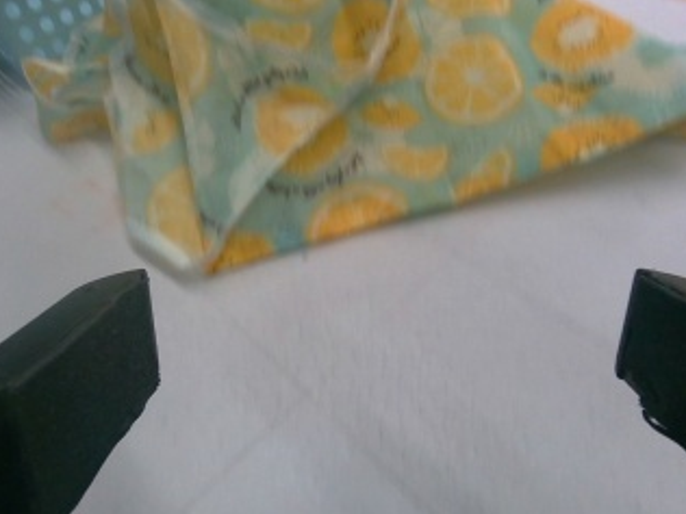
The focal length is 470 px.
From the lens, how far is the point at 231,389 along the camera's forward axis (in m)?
0.184

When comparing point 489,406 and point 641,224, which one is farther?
point 641,224

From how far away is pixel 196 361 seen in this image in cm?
19.4

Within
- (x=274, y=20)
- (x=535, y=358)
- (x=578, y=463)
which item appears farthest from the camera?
(x=274, y=20)

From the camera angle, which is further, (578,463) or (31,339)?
(578,463)

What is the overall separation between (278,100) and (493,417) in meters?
0.167

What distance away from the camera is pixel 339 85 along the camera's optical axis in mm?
229

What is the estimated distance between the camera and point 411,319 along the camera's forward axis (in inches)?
7.71

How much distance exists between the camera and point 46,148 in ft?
0.983

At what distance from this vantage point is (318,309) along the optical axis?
0.202m

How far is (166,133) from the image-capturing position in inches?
9.42

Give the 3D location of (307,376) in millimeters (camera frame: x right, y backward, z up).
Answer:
(-14, -184, -47)

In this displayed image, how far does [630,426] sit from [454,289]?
0.261 feet

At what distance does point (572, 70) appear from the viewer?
0.234 metres

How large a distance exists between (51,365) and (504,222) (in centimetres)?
20.3

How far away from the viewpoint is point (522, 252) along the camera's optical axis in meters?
0.213

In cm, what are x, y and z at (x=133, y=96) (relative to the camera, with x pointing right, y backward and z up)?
(-11.0, -24.5, 8.4)

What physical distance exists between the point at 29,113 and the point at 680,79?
390 millimetres

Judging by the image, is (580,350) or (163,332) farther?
(163,332)

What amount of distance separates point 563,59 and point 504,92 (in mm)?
37

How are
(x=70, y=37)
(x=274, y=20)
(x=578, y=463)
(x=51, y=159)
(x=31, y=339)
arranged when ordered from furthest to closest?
(x=70, y=37)
(x=51, y=159)
(x=274, y=20)
(x=578, y=463)
(x=31, y=339)

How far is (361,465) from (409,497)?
0.019 metres

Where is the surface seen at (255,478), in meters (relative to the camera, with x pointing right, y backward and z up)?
(-0.030, -0.162, -0.077)
